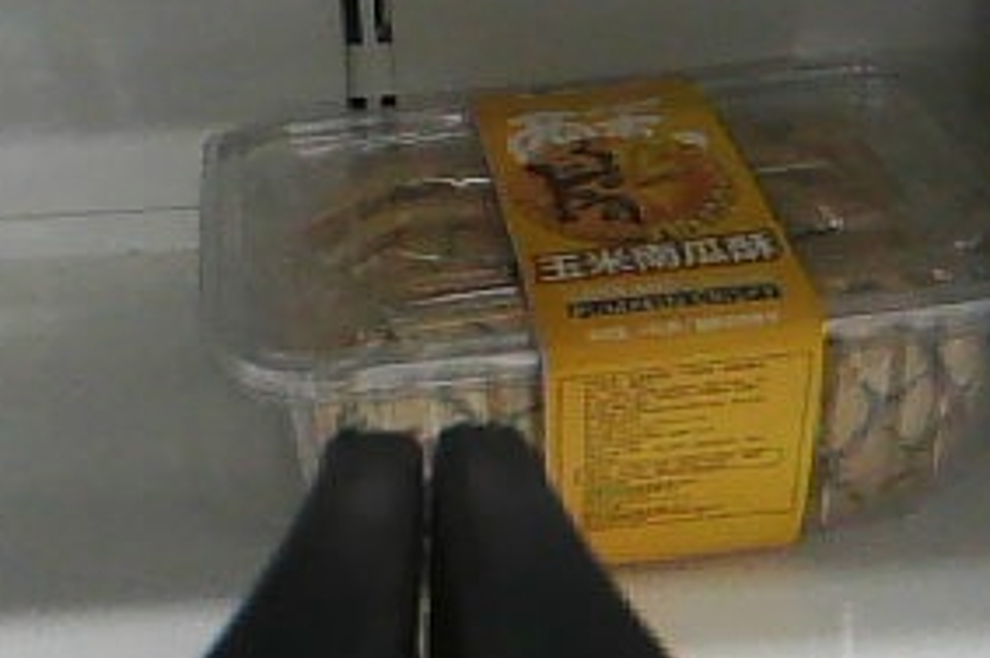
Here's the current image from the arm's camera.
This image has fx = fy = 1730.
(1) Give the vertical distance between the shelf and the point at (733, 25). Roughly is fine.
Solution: 80mm.
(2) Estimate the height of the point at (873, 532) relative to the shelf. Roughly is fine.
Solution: 0mm.
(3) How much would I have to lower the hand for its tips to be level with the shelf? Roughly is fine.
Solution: 250mm.
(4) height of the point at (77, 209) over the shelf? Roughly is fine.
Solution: 20mm.
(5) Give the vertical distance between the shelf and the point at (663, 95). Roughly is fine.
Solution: 92mm.
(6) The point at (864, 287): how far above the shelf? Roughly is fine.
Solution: 89mm.
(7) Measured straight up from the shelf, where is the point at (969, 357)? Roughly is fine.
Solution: 62mm.
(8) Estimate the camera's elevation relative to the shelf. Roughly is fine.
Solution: 329mm.
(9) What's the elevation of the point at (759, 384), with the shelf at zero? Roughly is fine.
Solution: 71mm.
